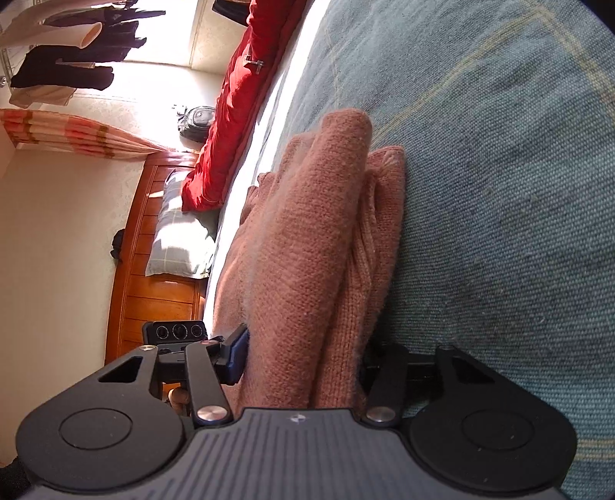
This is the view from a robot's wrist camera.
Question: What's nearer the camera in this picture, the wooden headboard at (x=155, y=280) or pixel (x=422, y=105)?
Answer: pixel (x=422, y=105)

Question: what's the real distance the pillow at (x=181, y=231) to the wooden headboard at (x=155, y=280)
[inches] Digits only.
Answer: 12.4

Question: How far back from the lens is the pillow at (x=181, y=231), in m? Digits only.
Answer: 1.440

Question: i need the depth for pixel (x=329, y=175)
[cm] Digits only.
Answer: 9.7

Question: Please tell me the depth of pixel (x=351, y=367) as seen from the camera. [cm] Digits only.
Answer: 8.8

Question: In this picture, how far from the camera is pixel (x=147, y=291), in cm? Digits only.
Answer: 143.5

